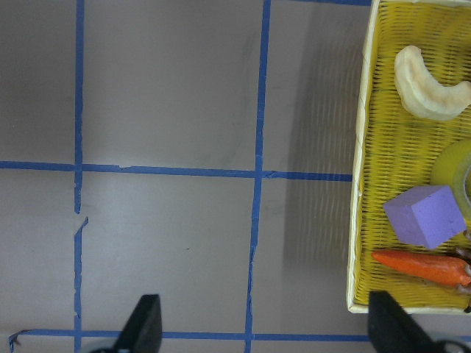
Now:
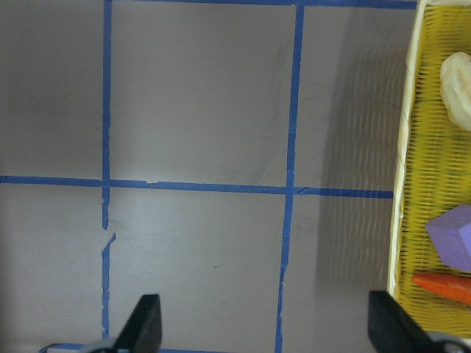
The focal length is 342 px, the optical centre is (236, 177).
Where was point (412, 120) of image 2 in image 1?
[370, 108]
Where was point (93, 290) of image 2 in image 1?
[65, 275]
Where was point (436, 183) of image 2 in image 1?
[392, 166]
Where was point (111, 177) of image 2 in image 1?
[84, 162]
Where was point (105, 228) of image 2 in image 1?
[77, 212]
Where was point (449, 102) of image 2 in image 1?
[402, 91]
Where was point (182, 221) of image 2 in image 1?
[155, 205]
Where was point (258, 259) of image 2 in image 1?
[229, 241]
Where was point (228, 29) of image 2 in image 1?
[199, 20]
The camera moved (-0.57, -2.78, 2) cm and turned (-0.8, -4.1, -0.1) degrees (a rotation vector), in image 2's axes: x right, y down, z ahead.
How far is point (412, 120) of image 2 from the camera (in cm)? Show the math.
In image 1: (370, 108)
Lens distortion: small
Corrected for the turn = (370, 108) rotated by (0.8, 4.1, 0.1) degrees = (400, 101)
Parallax in y = 101 - 120 = -19 px
Pixels from centre = 101 - 177 = -76 px
Depth = (focal length * move down - pixels from centre * move ahead) / parallax = (342 * (-2.78) - (-76) * 2) / (-19) = (-950.76 - (-152)) / (-19) = -798.76 / (-19) = 42.0 cm
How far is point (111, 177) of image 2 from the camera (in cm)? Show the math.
In image 1: (84, 162)
Lens distortion: small
Corrected for the turn = (84, 162) rotated by (0.8, 4.1, 0.1) degrees = (112, 157)
Parallax in y = 157 - 177 = -20 px
Pixels from centre = 157 - 177 = -20 px
Depth = (focal length * move down - pixels from centre * move ahead) / parallax = (342 * (-2.78) - (-20) * 2) / (-20) = (-950.76 - (-40)) / (-20) = -910.76 / (-20) = 45.5 cm
